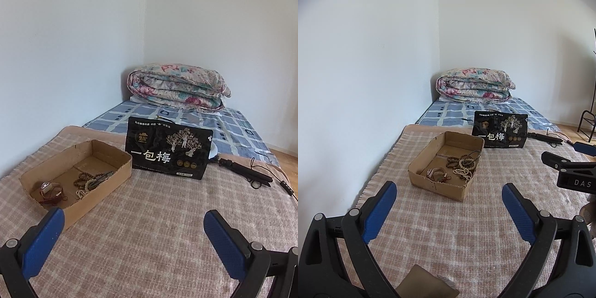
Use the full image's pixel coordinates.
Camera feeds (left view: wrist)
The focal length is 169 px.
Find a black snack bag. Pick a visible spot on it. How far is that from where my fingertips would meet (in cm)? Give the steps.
Where the fingertips would meet: pixel (133, 205), depth ≈ 12.9 cm
Black snack bag: pixel (168, 151), depth ≈ 46.1 cm
Forward = object depth − fingertip depth = 46.1 − 12.9 = 33.2 cm
Right of the fingertips ≈ 10.1 cm
Down from the fingertips ≈ -5.8 cm
Total distance = √(forward² + right² + down²) = √(33.2² + 10.1² + (-5.8)²) = 35.2 cm
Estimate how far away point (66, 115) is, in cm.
69.8
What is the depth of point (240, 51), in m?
1.087
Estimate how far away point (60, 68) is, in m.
0.567
